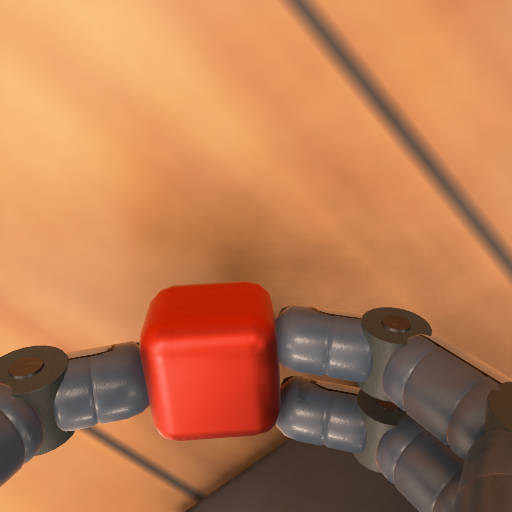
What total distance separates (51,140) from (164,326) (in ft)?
0.183

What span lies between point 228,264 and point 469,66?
0.076m

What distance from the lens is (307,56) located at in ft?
0.346

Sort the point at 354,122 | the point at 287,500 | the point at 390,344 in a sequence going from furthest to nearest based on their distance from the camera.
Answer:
1. the point at 287,500
2. the point at 354,122
3. the point at 390,344

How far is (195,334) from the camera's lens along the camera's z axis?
89mm

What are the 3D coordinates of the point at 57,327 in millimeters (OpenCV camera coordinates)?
(-57, 21, 135)

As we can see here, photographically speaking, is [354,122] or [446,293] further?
[446,293]

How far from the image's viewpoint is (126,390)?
0.092 metres

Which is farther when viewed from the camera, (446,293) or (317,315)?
(446,293)

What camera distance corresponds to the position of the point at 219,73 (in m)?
0.106

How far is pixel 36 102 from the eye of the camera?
10.8 cm

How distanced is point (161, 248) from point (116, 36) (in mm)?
52

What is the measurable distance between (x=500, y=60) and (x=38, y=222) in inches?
4.67

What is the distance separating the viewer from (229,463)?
16.3 centimetres

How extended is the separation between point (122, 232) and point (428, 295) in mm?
88

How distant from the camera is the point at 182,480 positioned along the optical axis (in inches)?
6.51

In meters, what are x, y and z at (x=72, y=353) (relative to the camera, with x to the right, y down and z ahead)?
(-0.038, 0.020, 0.097)

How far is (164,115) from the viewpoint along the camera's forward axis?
11.0cm

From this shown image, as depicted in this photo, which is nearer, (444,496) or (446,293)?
(444,496)

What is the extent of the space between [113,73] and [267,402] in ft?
0.261

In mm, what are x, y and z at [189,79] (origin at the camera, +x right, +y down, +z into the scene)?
(-15, -40, 107)

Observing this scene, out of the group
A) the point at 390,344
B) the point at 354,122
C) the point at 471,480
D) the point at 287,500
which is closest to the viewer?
the point at 471,480

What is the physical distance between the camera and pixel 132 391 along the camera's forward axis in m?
0.093
